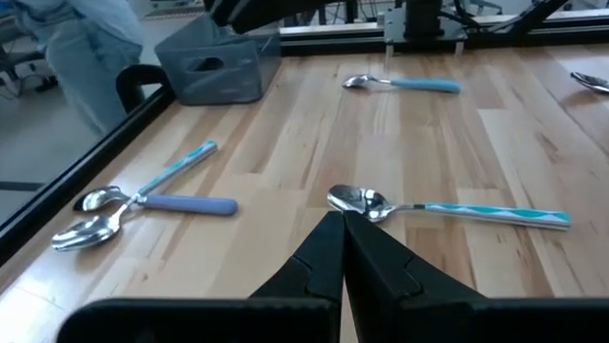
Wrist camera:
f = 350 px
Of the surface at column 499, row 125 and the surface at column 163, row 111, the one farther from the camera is the surface at column 163, row 111.
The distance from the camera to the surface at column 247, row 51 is 444 mm.
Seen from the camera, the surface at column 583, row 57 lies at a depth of 482 mm.
